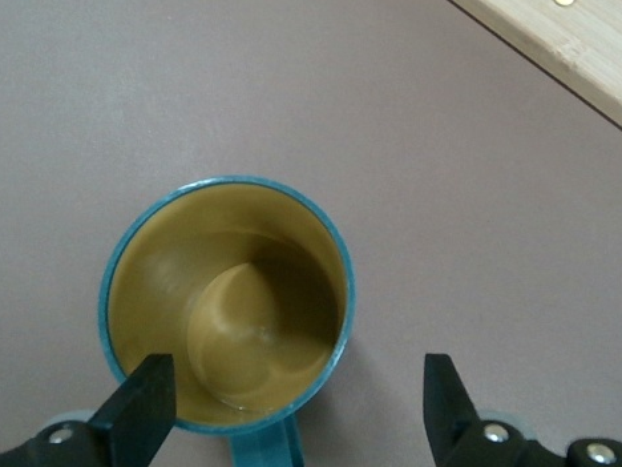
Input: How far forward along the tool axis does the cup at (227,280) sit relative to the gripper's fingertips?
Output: That'd be 8.4 cm.
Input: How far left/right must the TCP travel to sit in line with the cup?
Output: Maybe 3.9 cm to the left.
